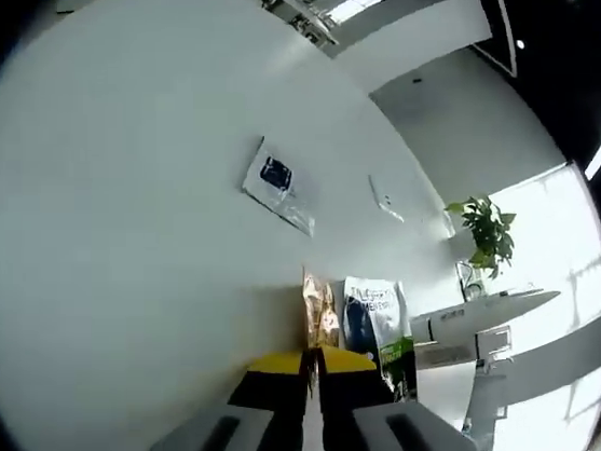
What distance separates the spot at column 418, row 229 from the camera? Answer in centimetres.
about 43.7 cm
Can you tell me whether the spot at column 300, row 306 or the spot at column 345, row 62 is closer to the camera?
the spot at column 300, row 306
Need depth of the spot at column 349, row 194 from the camera. Answer in centimetres.
about 24.1 cm
distance from camera to the spot at column 284, row 67? Answer in centimetres.
about 27.4 cm
